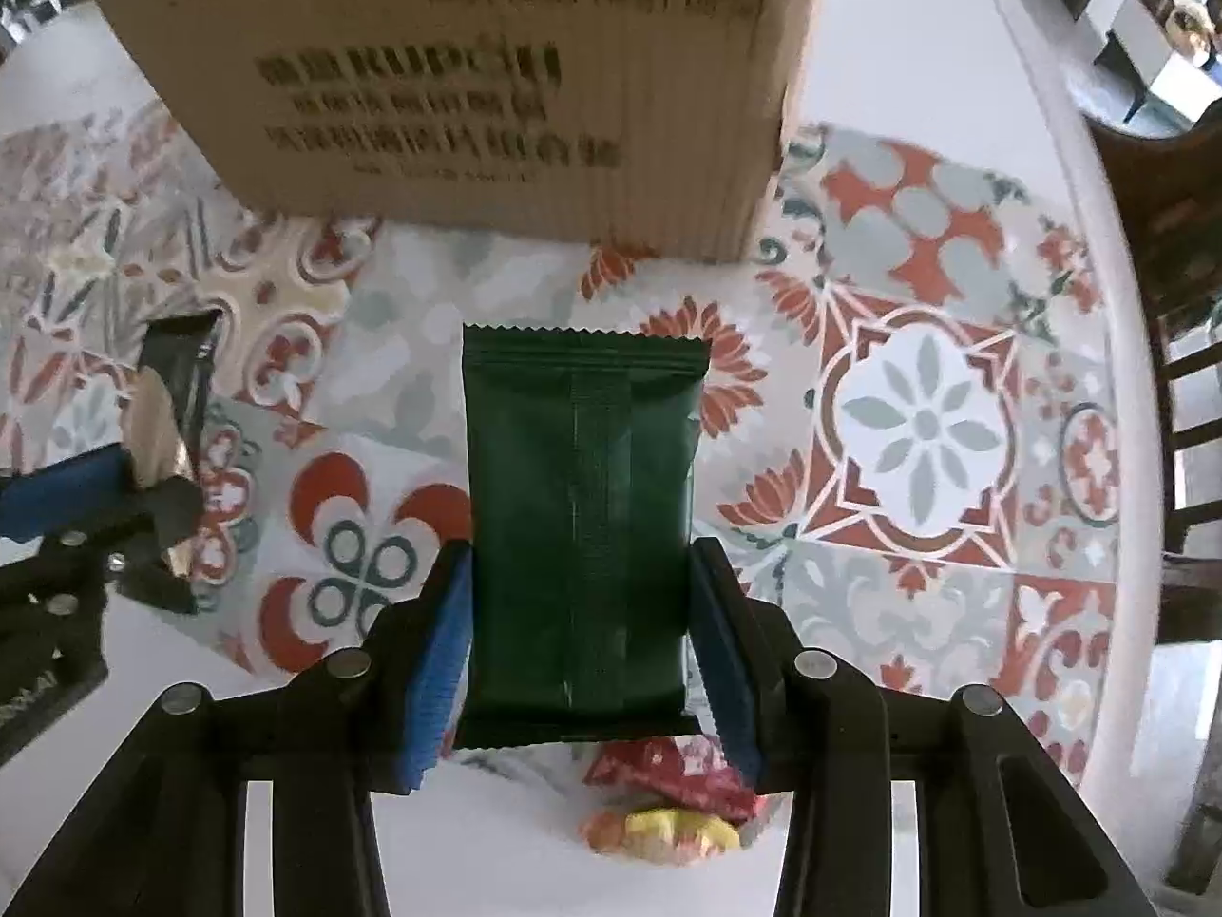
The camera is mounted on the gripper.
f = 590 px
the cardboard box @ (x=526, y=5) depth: 0.117 m
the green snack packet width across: 0.042 m
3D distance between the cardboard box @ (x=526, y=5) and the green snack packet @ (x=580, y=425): 0.100 m
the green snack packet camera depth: 0.115 m
